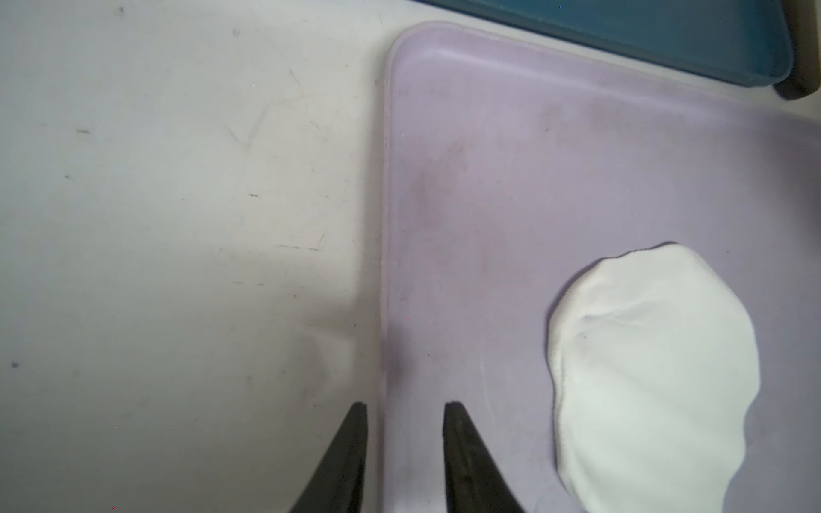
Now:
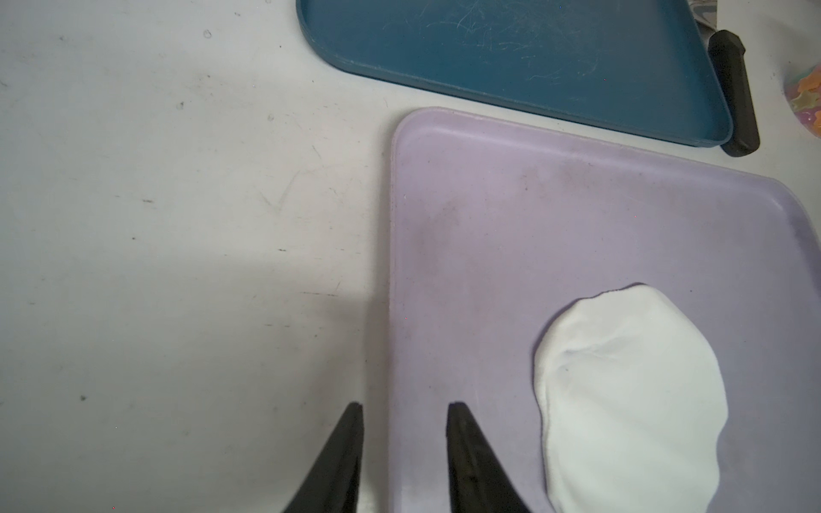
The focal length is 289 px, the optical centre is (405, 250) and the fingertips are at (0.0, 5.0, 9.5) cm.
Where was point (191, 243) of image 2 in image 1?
[140, 184]
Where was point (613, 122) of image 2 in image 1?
[654, 51]
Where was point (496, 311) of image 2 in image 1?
[507, 270]
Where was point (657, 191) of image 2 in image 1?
[698, 136]
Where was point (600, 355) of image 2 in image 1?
[623, 321]
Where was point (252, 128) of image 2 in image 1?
[212, 45]
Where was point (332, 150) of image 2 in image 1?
[313, 76]
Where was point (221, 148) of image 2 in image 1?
[174, 67]
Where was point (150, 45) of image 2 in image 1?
out of view
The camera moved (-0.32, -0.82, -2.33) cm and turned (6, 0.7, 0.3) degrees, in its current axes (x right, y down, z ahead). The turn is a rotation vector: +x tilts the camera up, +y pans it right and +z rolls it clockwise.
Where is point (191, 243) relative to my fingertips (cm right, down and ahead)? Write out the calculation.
Match in image 1: (140, 184)
Lens distortion: small
With the camera's turn undone = (140, 184) rotated by (-6, -0.7, -0.3) degrees = (138, 216)
Shift in x = 138 - 191 = -53 px
Pixels from centre = 138 - 405 = -267 px
Depth = (focal length * move right - pixels from centre * move ahead) / shift = (289 * (-0.32) - (-267) * (-2.33)) / (-53) = (-92.48 - 622.11) / (-53) = -714.59 / (-53) = 13.5 cm
Right of the camera = (x - centre x) * depth / focal length = (191 - 405) * 13.5 / 289 = -10.0 cm
Down from the camera = (y - centre y) * depth / focal length = (243 - 250) * 13.5 / 289 = -0.3 cm
From the fingertips = (right, down, depth) - fingertips = (-10.0, -0.3, 13.5) - (0.0, 5.0, 9.5) = (-10.0, -5.3, 4.0) cm
Between the fingers? no
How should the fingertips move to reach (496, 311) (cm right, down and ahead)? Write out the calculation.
Match in image 1: (507, 270)
Lens distortion: small, but non-square pixels can throw off triangulation
Depth by eye ≈ 16.1 cm
Right of the camera ≈ 5.1 cm
Down from the camera ≈ 3.2 cm
From the fingertips = (right, down, depth) - fingertips = (5.1, 3.2, 16.1) - (0.0, 5.0, 9.5) = (5.1, -1.8, 6.6) cm
Between the fingers? no
